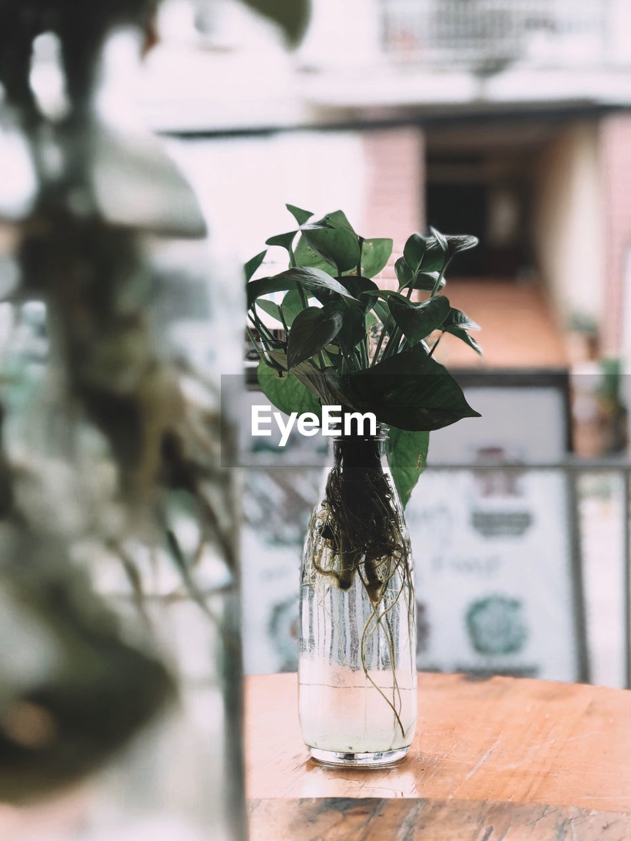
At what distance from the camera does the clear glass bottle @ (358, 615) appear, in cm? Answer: The z-distance from the camera to the clear glass bottle @ (358, 615) is 83.6 centimeters.
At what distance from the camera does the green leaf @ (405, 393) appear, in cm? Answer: The z-distance from the camera to the green leaf @ (405, 393) is 81.2 centimeters.
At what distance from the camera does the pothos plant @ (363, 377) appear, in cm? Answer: The z-distance from the camera to the pothos plant @ (363, 377) is 81.6 centimeters.
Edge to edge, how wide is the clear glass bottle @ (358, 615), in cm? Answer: From the image, the width of the clear glass bottle @ (358, 615) is estimated at 7.0 centimeters.
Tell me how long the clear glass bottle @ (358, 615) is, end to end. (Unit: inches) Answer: The object referred to as the clear glass bottle @ (358, 615) is roughly 7.9 inches long.
